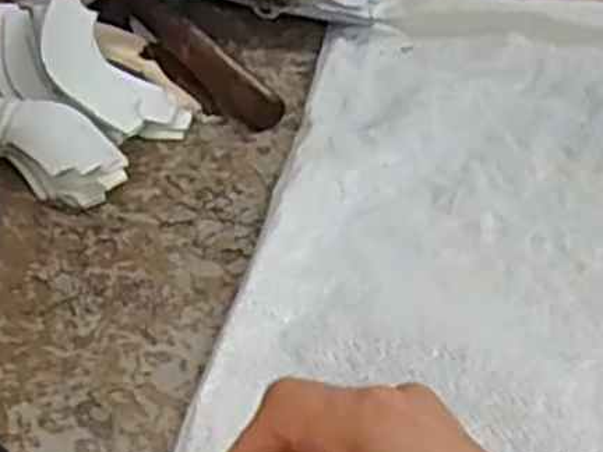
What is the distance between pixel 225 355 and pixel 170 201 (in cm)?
12.3

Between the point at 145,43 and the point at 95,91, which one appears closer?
the point at 95,91

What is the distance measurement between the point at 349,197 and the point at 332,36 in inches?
6.76

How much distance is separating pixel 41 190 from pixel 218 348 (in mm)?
155

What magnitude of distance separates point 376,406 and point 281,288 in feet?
0.58

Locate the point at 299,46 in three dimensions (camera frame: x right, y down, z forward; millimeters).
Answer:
(-2, -123, 650)

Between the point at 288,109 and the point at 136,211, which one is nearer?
the point at 136,211

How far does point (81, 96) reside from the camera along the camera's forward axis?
1.769 feet

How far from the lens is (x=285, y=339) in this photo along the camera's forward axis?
0.44m

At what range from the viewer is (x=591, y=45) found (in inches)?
25.23

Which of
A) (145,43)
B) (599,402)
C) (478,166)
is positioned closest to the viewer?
(599,402)

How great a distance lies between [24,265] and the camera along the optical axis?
0.48 meters

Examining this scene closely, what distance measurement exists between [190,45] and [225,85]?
1.59 inches

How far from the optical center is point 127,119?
0.54 meters

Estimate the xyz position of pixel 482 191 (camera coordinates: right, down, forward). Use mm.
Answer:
(102, -19, 543)

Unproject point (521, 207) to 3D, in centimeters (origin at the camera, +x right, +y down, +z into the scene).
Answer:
(12.2, -1.0, 53.4)

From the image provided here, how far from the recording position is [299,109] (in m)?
0.59

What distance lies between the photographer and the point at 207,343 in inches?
17.46

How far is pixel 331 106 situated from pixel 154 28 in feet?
0.43

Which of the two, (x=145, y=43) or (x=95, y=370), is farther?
(x=145, y=43)

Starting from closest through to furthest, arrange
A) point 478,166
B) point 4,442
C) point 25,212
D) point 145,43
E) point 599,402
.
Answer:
point 4,442 → point 599,402 → point 25,212 → point 478,166 → point 145,43

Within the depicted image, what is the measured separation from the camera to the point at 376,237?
0.51 m

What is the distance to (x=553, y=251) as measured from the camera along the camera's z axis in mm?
510
